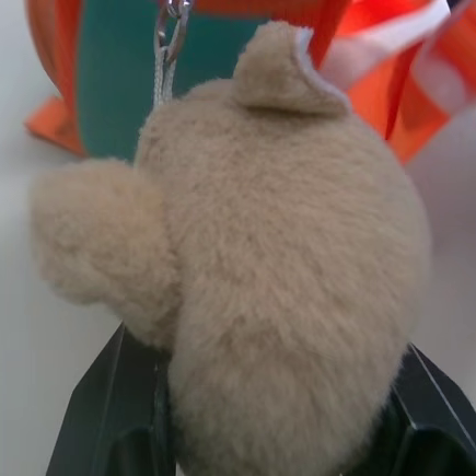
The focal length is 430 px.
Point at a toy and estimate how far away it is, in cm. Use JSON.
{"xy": [258, 246], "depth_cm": 6.2}
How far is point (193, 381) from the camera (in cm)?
6.0
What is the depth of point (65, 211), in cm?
6.4
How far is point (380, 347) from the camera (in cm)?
6.0
